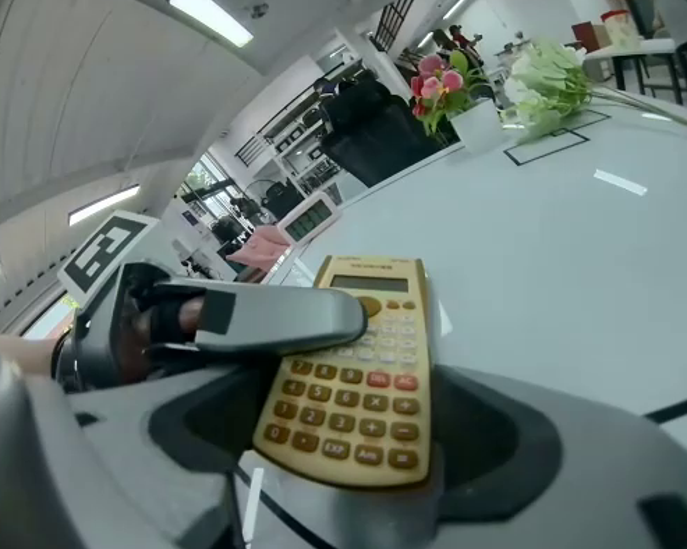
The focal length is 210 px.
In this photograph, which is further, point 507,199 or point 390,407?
point 507,199

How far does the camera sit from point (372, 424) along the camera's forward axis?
0.073m

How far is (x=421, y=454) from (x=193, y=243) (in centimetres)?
527.8

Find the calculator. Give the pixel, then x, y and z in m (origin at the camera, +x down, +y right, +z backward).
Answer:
(358,376), at (0.045, 0.007, -0.088)

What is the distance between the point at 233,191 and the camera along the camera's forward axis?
15.043 feet

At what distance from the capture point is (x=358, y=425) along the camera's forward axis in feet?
0.241

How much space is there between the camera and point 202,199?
14.607 ft

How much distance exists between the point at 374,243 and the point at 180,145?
4.134m

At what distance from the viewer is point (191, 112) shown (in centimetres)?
212.7

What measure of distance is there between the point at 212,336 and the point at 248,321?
15 millimetres

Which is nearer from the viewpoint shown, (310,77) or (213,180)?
(310,77)

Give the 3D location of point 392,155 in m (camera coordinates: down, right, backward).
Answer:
(-0.560, 0.229, -0.894)

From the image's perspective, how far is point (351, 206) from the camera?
1.547 feet

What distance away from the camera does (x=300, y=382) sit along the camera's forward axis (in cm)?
8.8

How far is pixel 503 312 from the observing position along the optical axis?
10.4cm

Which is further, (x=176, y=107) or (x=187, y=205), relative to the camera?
(x=187, y=205)

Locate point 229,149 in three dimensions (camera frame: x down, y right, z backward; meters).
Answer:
(-2.766, -2.565, -3.952)

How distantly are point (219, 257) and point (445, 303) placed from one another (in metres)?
5.267
